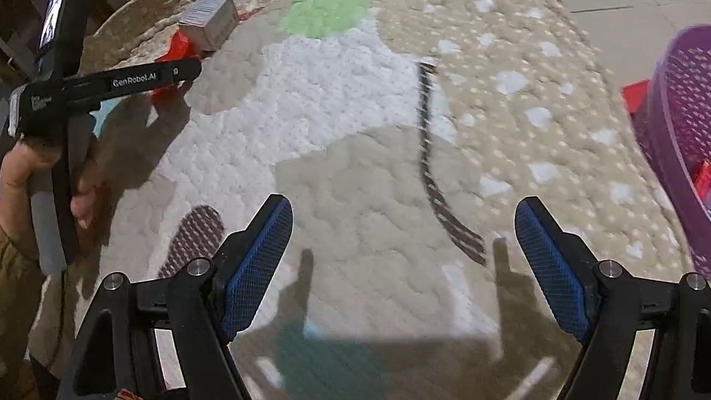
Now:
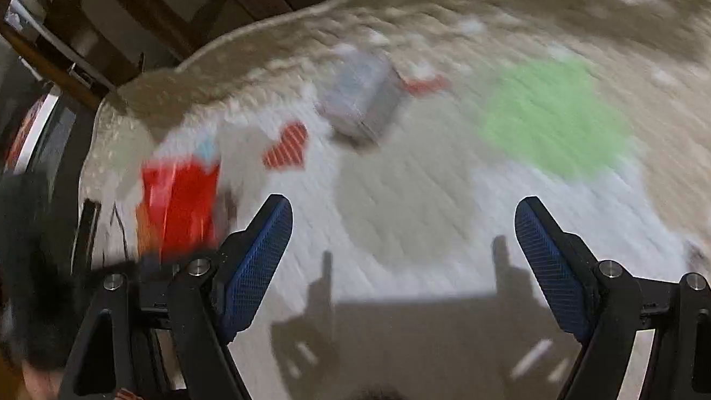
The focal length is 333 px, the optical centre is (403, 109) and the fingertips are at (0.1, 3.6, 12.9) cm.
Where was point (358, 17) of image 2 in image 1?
out of view
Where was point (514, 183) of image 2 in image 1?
[287, 46]
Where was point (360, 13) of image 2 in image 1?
out of view
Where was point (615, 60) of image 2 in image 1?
out of view
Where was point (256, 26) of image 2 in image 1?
out of view
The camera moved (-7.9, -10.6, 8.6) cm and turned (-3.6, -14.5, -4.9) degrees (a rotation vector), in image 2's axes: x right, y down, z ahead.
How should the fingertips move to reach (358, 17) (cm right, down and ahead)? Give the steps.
In image 1: out of view, so can't triangulate
Estimated depth ≈ 24.0 cm
Right of the camera ≈ -3.3 cm
Down from the camera ≈ -6.9 cm
Offset = (right, down, depth) − fingertips = (-3.3, -6.9, 24.0) − (0.1, 3.6, 12.9) = (-3.4, -10.5, 11.1) cm
Is that point where the fingertips would close? no
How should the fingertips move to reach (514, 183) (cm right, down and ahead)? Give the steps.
In image 1: (287, 46)
Lens distortion: small
Corrected for the turn = (287, 46) rotated by (3.6, 14.5, 4.9) degrees = (381, 22)
Shift in y = 22 − 183 = -161 px
Pixels from centre = 22 − 109 = -87 px
Depth = (focal length × move down − pixels from centre × move ahead) ÷ shift = (333 × (-10.6) − (-87) × 8.6) ÷ (-161) = (-3529.8 − (-748.2)) ÷ (-161) = -2781.6 ÷ (-161) = 17.3 cm
Right of the camera ≈ 6.1 cm
Down from the camera ≈ 4.1 cm
Offset = (right, down, depth) − fingertips = (6.1, 4.1, 17.3) − (0.1, 3.6, 12.9) = (6.0, 0.5, 4.4) cm
Is that point where the fingertips would close? no
